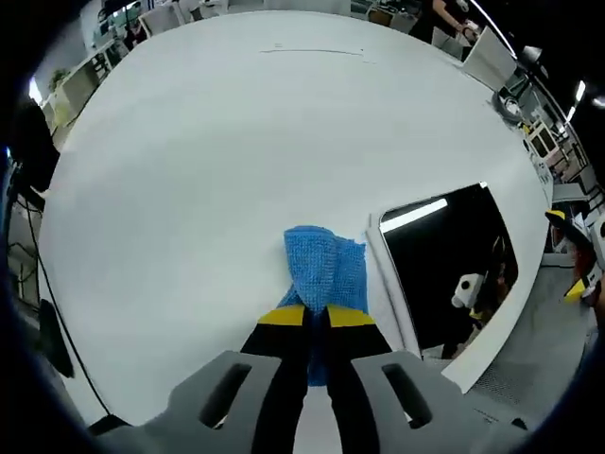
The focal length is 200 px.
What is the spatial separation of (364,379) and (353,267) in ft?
0.274

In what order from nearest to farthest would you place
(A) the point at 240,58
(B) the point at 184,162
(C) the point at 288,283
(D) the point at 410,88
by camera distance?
(C) the point at 288,283 < (B) the point at 184,162 < (A) the point at 240,58 < (D) the point at 410,88

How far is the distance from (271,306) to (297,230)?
56 mm

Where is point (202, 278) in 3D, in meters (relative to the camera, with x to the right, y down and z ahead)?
(-0.078, 0.039, 0.126)

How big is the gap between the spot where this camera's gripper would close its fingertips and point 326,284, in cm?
2.1

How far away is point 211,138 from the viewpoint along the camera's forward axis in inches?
6.72

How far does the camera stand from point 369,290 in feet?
0.462

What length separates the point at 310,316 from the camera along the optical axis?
0.347 feet

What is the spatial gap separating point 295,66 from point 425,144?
230 millimetres

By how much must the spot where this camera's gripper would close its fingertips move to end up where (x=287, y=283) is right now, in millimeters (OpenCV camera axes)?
(-13, -9, 11)

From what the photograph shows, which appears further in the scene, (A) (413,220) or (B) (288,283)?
(A) (413,220)

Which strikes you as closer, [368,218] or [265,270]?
[265,270]

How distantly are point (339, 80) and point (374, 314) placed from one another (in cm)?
30.5

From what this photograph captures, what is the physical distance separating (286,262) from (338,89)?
0.793 ft

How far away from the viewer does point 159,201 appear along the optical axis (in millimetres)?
139

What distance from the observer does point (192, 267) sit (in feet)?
0.417

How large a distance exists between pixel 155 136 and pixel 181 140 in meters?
0.046

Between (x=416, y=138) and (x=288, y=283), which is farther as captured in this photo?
(x=416, y=138)

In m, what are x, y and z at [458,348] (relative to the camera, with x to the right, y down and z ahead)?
(0.147, 0.124, 0.128)

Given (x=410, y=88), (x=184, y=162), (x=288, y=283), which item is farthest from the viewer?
(x=410, y=88)

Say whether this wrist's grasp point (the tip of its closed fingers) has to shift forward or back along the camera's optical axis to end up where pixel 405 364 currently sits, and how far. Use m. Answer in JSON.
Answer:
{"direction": "back", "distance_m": 0.070}

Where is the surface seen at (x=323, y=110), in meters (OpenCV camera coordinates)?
(0.015, -0.133, 0.208)

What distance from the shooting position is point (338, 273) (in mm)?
125

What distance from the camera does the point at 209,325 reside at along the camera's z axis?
0.115 meters

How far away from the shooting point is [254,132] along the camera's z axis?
0.180 m

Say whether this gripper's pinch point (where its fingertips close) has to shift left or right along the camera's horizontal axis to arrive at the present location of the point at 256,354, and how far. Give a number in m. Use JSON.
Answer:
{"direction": "left", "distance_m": 0.019}

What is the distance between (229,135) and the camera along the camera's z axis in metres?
0.175
